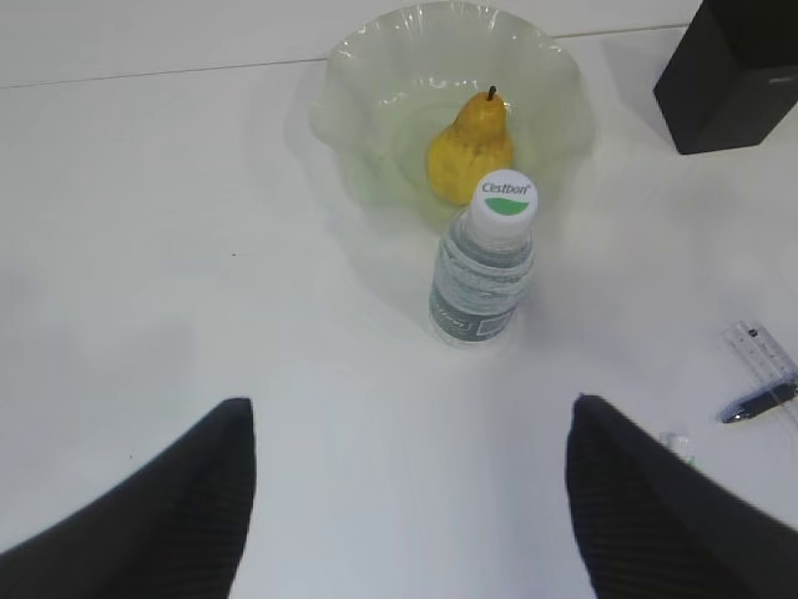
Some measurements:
fingertip-nearest of the bottle, the yellow pear: the bottle
